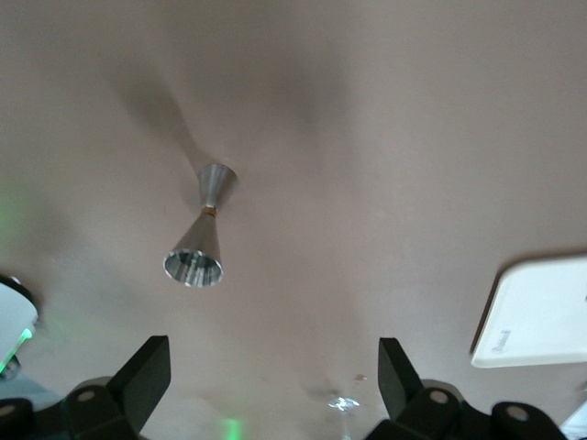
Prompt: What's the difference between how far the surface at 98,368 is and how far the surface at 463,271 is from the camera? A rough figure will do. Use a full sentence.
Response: The surface at 98,368 is farther from the camera than the surface at 463,271 by 248 mm.

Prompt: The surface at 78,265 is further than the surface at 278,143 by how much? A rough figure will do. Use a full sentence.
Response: The extra depth of the surface at 78,265 over the surface at 278,143 is 140 mm.

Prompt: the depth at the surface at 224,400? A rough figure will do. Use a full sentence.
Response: The camera is separated from the surface at 224,400 by 835 mm.

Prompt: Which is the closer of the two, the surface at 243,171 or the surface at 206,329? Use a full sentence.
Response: Comparing the surface at 243,171 with the surface at 206,329, the nearer to the camera is the surface at 243,171.

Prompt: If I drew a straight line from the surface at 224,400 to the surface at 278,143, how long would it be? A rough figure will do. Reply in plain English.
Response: Straight-line distance, the surface at 224,400 to the surface at 278,143: 721 mm.

